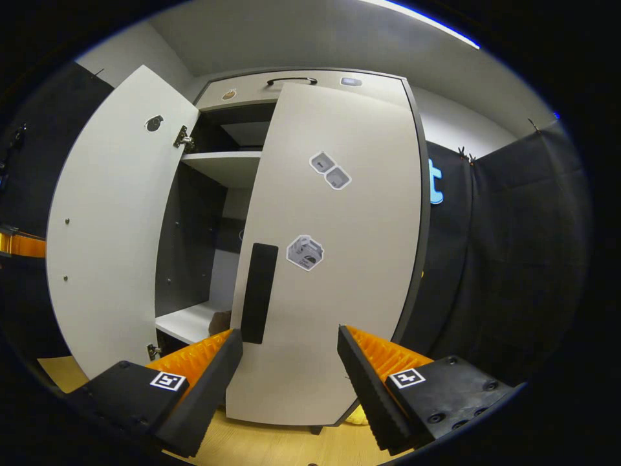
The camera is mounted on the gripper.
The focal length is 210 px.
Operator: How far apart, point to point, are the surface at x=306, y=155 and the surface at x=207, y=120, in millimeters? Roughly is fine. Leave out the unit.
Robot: 379
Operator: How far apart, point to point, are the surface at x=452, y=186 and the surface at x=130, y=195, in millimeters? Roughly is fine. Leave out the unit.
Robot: 1308
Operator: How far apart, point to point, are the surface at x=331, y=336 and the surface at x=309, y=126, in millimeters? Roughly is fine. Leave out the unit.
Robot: 393
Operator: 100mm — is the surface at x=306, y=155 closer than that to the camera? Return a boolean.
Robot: False
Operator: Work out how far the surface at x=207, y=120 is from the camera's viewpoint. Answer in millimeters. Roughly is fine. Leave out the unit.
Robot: 443
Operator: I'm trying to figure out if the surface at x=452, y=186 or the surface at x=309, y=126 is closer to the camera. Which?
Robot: surface at x=309, y=126
